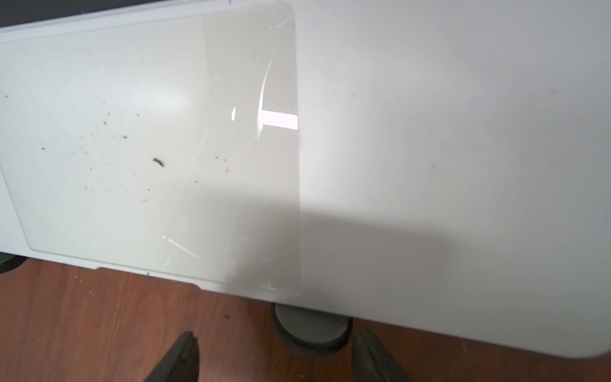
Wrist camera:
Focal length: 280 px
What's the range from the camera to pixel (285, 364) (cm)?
11.4 cm
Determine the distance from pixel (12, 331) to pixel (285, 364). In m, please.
0.155 m
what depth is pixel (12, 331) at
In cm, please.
14.2 cm
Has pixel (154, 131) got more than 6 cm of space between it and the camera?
Yes
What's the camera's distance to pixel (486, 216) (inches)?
3.2 in
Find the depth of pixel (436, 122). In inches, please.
3.0 in
